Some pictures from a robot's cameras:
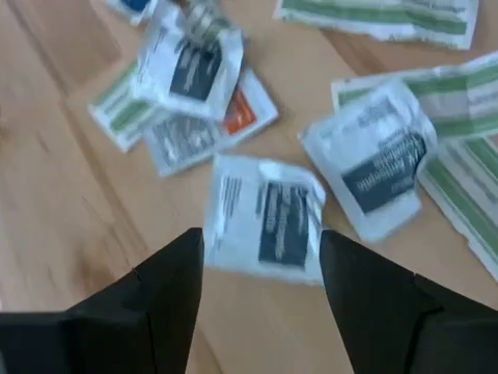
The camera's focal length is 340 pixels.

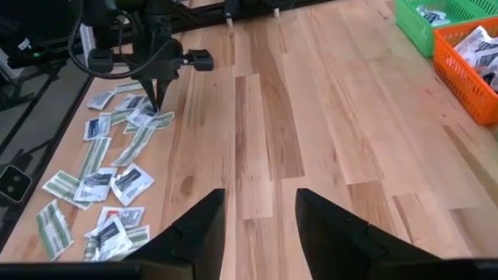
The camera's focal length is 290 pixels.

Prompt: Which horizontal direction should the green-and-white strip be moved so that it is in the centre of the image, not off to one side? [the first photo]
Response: left

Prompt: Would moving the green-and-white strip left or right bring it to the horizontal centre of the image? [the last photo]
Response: right

